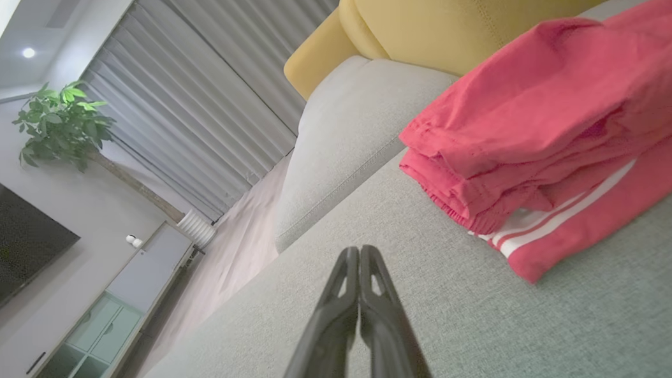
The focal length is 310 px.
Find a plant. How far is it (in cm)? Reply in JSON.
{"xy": [63, 123], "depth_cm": 266.7}
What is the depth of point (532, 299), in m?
0.17
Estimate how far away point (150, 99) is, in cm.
341.7
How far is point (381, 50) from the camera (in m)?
1.49
